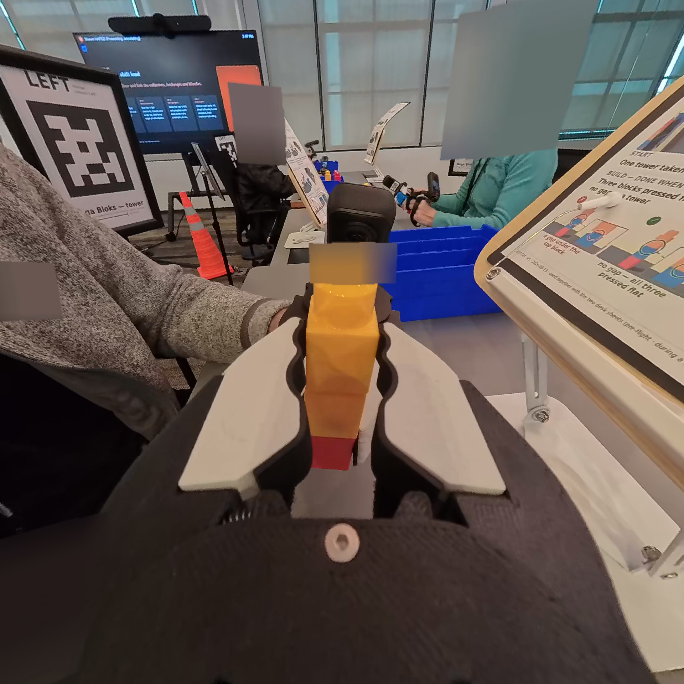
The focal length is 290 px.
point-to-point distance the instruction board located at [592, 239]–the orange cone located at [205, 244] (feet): 9.3
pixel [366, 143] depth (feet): 14.9
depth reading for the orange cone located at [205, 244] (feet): 8.4
